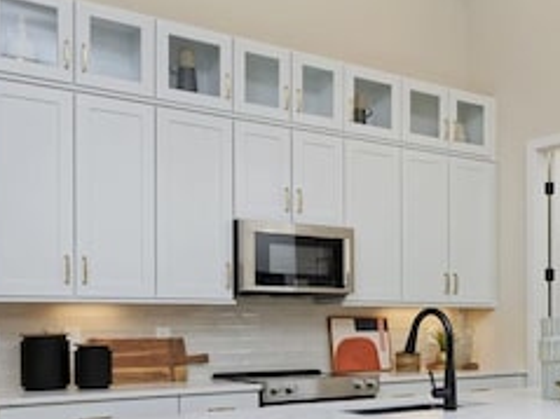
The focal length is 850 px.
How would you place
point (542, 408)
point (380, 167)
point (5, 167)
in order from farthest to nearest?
point (380, 167) → point (5, 167) → point (542, 408)

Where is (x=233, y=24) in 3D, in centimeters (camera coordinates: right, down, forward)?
(-24, -106, 530)

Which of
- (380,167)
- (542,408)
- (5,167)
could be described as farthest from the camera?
(380,167)

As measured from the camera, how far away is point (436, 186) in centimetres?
546

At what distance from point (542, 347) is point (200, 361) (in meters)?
2.42

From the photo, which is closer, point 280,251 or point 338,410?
point 338,410

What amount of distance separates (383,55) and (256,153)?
1.44m

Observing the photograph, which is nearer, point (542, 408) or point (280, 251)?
point (542, 408)

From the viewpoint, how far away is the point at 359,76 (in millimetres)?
5256

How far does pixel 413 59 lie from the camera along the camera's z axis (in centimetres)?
592

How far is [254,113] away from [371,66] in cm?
122

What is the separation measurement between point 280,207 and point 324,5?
149 cm

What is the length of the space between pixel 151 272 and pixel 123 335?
0.45m

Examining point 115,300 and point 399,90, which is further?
point 399,90

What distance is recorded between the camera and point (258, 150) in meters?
4.86

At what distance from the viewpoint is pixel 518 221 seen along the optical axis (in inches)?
216

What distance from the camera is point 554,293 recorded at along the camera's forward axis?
5.33 meters

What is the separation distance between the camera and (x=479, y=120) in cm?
574

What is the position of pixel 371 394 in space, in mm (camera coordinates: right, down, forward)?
(498, 1021, 4609)

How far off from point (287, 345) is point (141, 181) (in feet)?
4.43

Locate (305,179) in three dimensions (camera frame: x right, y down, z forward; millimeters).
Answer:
(162, -167, 4974)

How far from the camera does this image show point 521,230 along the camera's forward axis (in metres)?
5.46

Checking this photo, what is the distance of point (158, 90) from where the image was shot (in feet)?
15.1
